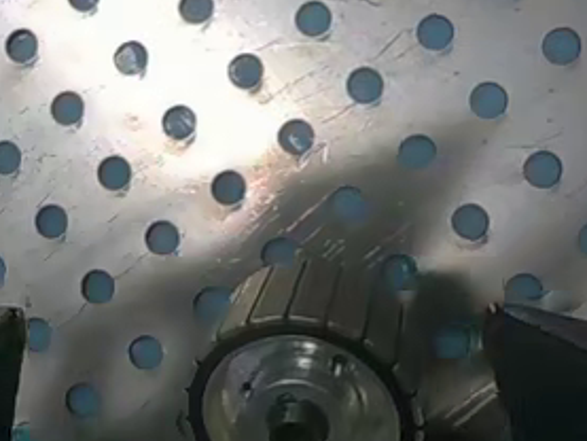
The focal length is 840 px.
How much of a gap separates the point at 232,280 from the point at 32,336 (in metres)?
0.038

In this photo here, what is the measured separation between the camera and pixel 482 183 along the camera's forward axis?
0.144 meters

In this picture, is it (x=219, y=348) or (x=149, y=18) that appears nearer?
(x=219, y=348)

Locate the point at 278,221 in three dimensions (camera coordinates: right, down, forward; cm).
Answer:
(-0.3, 0.0, 14.5)

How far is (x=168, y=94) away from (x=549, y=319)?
76 mm

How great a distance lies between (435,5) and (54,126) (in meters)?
0.069

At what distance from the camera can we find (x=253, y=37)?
14.6 centimetres

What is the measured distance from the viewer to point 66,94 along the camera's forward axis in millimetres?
146

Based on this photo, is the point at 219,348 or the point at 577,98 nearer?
the point at 219,348

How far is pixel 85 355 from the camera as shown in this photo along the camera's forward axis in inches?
5.69

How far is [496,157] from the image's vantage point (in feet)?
0.472

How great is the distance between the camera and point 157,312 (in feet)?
0.474

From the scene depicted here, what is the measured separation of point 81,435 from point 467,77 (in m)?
0.092

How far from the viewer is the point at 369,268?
0.143 m

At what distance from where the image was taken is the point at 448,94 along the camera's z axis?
144mm

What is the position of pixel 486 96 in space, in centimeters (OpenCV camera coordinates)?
(3.1, -2.0, 14.4)

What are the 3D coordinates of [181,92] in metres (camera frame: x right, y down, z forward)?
(-0.020, -0.023, 0.146)

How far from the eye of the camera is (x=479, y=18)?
144 millimetres

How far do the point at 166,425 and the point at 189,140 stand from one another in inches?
2.00
